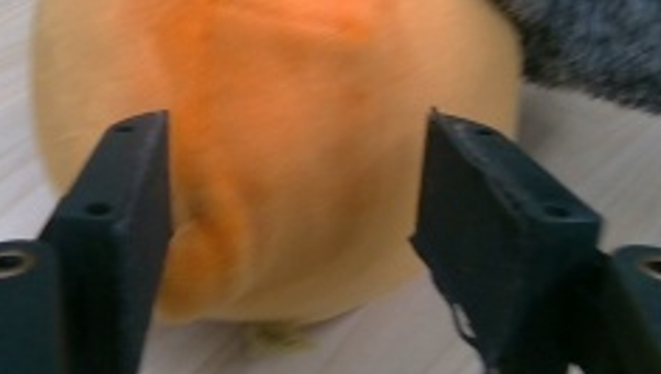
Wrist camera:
How far is the orange toy at 268,35 from where the picture was taken? Report lengths in centimeters. Format: JSON
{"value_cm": 10.8}
Range to the point at 127,37? Report lengths in centimeters. Format: JSON
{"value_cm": 9.4}
Looking at this photo, would you say the point at 288,15 is nearer to the camera than the point at 423,291? Format: JSON
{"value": true}
Who's closer to the camera, the point at 575,316 or the point at 18,26? Format: JSON
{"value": "point at 575,316"}
What's the spatial distance between the point at 127,37 and the orange toy at 268,35? Report lengths in centimeters. Format: JSON
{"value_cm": 2.6}
does the camera sit more than 6.2 cm from the point at 403,161
Format: JSON
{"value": true}
